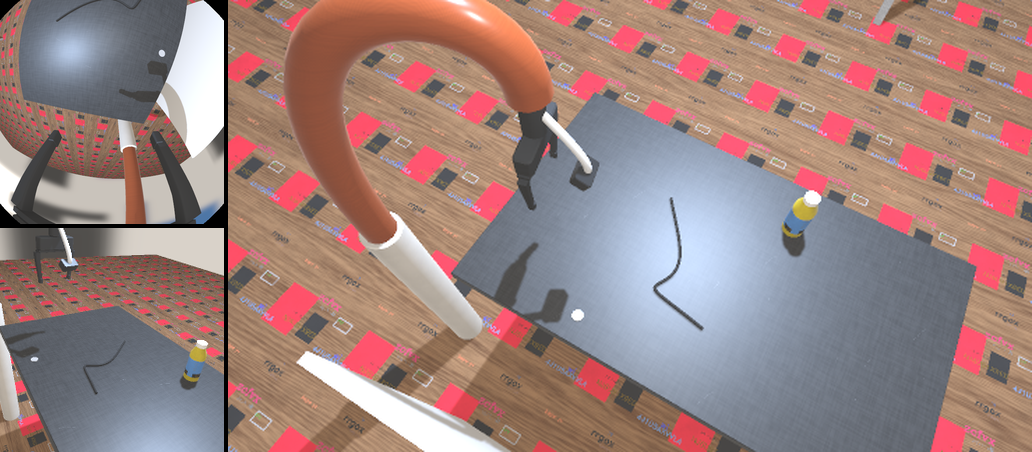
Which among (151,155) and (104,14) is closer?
(104,14)

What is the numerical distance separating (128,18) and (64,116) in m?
1.329

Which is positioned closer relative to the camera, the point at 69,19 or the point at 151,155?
the point at 69,19

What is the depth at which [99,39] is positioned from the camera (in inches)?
7.28

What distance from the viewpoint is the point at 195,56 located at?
0.277 metres

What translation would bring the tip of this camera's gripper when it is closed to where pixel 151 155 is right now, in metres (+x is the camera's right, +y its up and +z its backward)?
(1.000, -1.066, -1.867)

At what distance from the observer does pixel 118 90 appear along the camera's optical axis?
0.908 ft

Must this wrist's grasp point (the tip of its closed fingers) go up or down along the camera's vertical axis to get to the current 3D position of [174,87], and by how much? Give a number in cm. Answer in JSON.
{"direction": "up", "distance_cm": 18.7}

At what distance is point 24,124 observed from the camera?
1.323 meters

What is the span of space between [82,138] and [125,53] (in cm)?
154.8

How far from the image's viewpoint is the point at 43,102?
0.955 feet

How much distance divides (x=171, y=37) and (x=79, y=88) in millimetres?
340

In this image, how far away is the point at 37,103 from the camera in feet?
3.440

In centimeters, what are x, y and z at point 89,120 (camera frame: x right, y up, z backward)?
(-32.8, -12.8, -124.9)

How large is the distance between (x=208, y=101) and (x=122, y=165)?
8.468ft

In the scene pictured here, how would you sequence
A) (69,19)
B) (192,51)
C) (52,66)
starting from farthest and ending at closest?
1. (192,51)
2. (52,66)
3. (69,19)

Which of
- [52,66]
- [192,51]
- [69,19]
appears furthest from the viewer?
[192,51]

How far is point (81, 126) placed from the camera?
131.5cm

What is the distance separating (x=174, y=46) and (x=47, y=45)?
397 millimetres

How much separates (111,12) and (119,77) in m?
0.205

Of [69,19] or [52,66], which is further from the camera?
[52,66]

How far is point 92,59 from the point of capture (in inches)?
8.63

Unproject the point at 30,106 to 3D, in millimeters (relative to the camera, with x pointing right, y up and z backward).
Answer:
(-1358, 91, -1075)

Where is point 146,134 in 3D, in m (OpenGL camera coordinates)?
(0.602, -0.393, -1.455)

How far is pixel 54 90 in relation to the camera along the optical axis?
26.7cm

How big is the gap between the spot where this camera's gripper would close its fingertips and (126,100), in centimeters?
22.2

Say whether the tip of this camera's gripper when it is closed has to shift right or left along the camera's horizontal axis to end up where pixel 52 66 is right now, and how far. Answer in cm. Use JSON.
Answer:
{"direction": "left", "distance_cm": 17.9}
